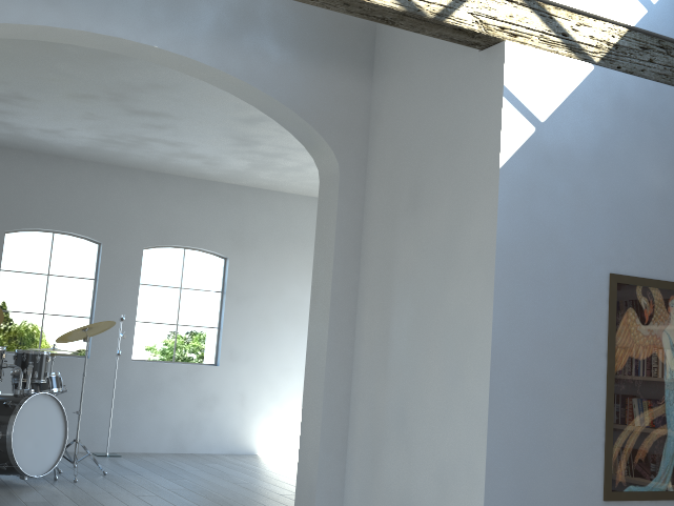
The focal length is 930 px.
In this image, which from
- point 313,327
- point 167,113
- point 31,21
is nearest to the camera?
point 31,21

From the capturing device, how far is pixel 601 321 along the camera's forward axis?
14.3 ft

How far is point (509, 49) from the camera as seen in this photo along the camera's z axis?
4.22 metres

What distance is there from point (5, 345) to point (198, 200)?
245cm

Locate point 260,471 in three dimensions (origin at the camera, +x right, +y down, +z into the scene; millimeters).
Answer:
(-715, 2044, 8856)

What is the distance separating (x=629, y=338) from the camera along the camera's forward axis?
174 inches

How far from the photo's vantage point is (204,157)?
29.9 feet

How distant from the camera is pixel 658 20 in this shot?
15.3 feet

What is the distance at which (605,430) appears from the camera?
4.31m

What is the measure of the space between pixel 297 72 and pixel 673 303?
2.33 metres

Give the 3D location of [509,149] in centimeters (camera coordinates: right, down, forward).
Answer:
(78, -47, 418)

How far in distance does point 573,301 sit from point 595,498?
35.3 inches

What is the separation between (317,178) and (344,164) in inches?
178

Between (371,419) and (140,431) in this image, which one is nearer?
(371,419)

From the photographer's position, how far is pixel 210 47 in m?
4.92

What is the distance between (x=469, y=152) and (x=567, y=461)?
1482 millimetres

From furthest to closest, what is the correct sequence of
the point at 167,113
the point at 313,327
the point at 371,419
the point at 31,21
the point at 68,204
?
the point at 68,204, the point at 167,113, the point at 313,327, the point at 371,419, the point at 31,21

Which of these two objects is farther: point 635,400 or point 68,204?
point 68,204

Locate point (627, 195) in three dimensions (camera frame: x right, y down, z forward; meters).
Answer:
(1.41, -0.28, 4.48)

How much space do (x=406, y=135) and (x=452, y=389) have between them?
55.9 inches

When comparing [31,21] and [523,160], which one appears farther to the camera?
[31,21]

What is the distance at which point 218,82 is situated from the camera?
16.8 feet

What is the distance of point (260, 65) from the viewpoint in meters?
5.04
